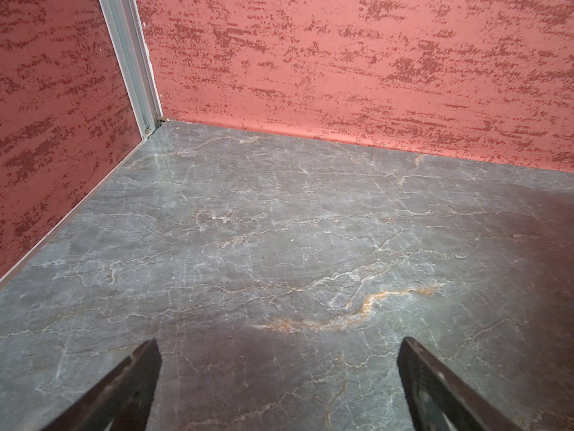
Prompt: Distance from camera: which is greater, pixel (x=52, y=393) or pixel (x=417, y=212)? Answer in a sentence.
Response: I think pixel (x=417, y=212).

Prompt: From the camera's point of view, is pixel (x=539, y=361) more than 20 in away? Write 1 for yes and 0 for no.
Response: 0

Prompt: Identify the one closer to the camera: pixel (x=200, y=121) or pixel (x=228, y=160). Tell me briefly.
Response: pixel (x=228, y=160)

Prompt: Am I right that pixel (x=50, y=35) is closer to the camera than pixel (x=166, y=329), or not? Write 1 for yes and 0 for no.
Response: 0

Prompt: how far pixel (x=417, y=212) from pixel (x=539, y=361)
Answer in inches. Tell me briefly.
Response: About 6.3 in apart.

